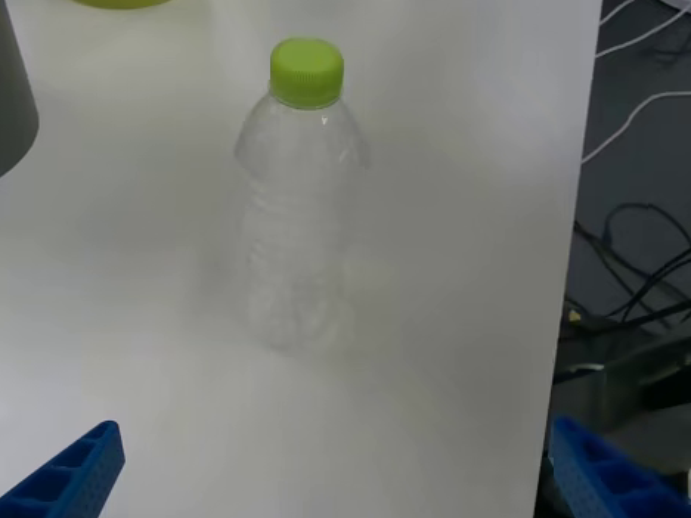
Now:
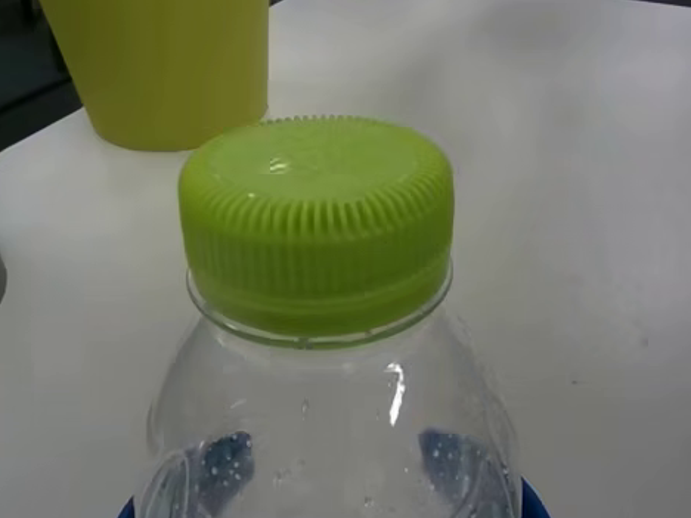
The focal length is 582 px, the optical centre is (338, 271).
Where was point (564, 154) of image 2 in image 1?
[428, 9]
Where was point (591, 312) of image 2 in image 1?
[433, 117]
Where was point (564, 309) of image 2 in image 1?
[417, 116]
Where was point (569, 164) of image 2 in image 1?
[430, 17]
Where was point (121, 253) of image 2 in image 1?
[114, 87]
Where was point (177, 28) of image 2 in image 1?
out of view
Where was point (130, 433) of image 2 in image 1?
[155, 195]
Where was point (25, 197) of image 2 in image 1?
[23, 46]
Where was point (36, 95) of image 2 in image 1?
out of view
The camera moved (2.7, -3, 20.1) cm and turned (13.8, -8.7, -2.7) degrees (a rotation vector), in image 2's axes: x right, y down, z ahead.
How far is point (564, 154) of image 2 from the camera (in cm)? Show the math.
Match in image 1: (428, 9)
Lens distortion: small
With the camera's turn undone = (428, 9) rotated by (-13.8, 8.7, 2.7) degrees = (520, 164)
Disparity in x = 520 - 564 = -44 px
Pixels from centre = 520 - 338 = 182 px
Depth = (focal length × move right - pixels from centre × move ahead) / disparity = (582 × 2.7 - 182 × 20.1) / (-44) = (1571.4 - 3658.2) / (-44) = -2086.8 / (-44) = 47.4 cm
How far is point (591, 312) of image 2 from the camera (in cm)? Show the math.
Match in image 1: (433, 117)
Lens distortion: small
With the camera's turn undone = (433, 117) rotated by (-13.8, 8.7, 2.7) degrees = (526, 265)
Disparity in x = 526 - 591 = -65 px
Pixels from centre = 526 - 338 = 188 px
Depth = (focal length × move right - pixels from centre × move ahead) / disparity = (582 × 2.7 - 188 × 20.1) / (-65) = (1571.4 - 3778.8) / (-65) = -2207.4 / (-65) = 34.0 cm
